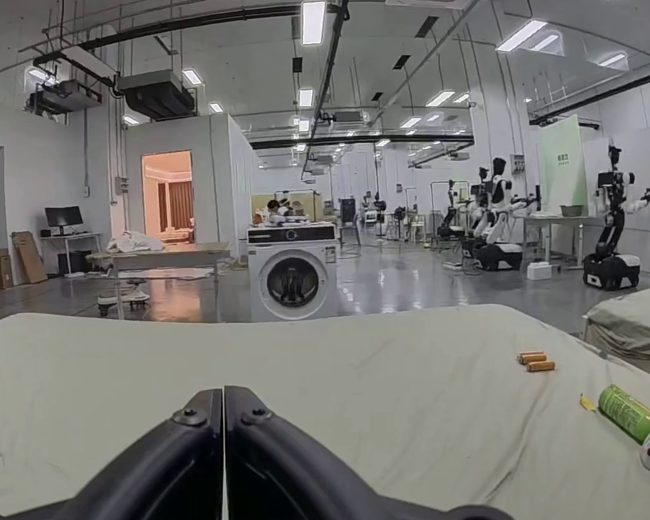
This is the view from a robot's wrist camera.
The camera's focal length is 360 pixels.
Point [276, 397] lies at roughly 0.71 m from the camera.
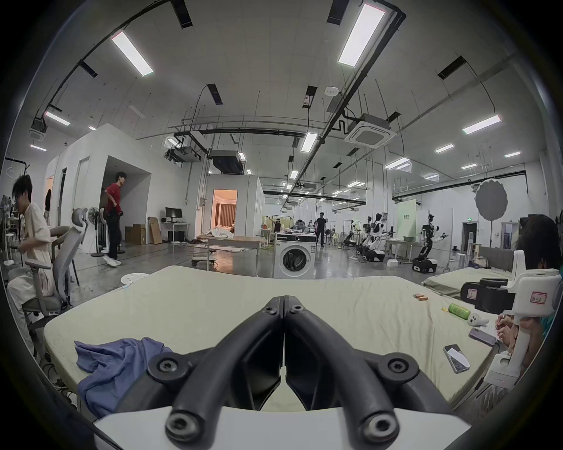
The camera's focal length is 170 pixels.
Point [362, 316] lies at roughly 0.65 m from the camera.
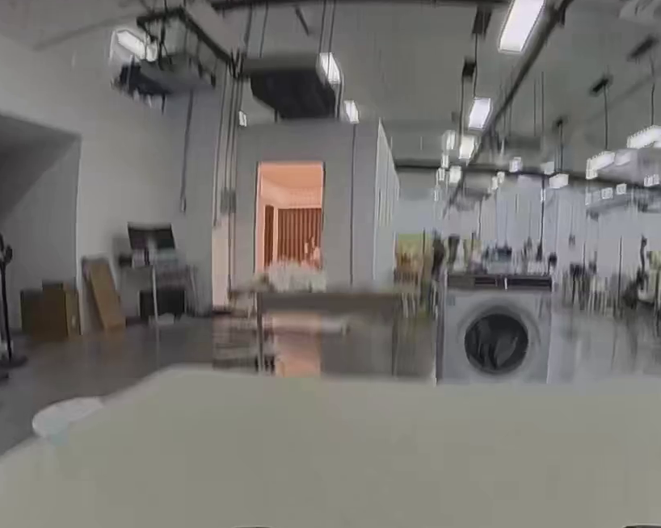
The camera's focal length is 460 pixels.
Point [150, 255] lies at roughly 6.10 m from the camera.
